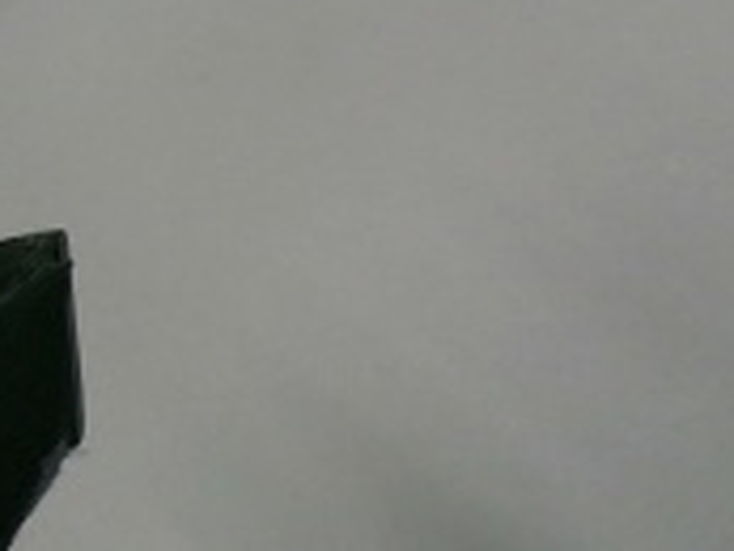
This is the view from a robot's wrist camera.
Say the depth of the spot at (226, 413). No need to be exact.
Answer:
It's about 20 cm away.
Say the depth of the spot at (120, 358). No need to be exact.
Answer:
It's about 22 cm away.
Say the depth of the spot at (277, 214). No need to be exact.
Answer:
It's about 23 cm away.
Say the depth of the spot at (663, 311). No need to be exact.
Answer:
It's about 18 cm away.
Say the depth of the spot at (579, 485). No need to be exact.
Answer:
It's about 17 cm away.
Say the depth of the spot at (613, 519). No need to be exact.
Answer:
It's about 16 cm away.
